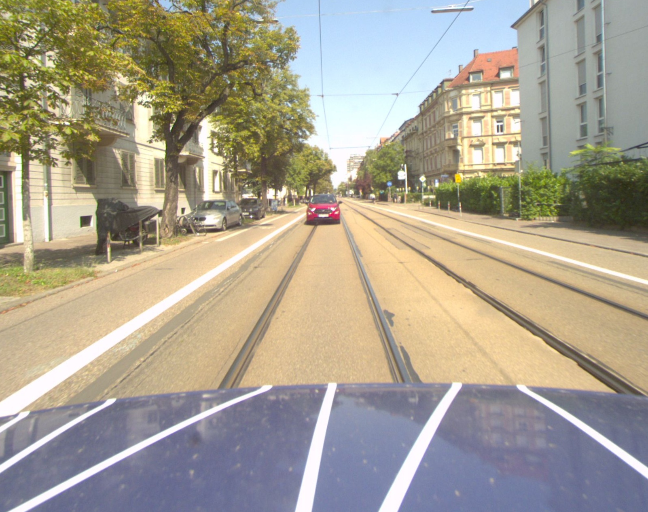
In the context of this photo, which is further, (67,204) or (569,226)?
(569,226)

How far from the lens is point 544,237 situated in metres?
13.7

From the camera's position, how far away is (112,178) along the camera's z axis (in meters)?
16.8

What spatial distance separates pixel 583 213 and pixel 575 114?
12473 millimetres

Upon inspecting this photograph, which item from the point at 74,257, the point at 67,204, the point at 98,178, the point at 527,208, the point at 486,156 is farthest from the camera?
the point at 486,156

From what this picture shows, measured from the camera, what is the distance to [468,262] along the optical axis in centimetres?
884

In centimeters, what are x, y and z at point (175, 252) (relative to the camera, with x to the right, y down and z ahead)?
(-457, -16, 1158)

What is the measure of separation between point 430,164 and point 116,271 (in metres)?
57.6

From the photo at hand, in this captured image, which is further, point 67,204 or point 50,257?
point 67,204

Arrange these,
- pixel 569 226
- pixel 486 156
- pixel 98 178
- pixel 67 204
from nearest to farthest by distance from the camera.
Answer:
pixel 67 204 → pixel 98 178 → pixel 569 226 → pixel 486 156

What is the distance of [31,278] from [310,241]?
7810mm

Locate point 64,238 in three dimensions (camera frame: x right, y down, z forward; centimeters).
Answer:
(-969, -73, 1409)

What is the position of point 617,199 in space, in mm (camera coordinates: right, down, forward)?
(10297, -1966, 12492)

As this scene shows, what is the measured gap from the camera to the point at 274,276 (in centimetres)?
777

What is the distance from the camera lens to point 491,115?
44857 millimetres

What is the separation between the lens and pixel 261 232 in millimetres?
17120

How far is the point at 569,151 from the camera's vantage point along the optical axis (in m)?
23.5

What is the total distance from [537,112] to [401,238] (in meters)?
21.2

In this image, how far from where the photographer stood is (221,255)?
1074 cm

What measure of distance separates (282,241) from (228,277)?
5410mm

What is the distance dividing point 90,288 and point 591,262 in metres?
11.2

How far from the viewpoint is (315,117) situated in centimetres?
2833
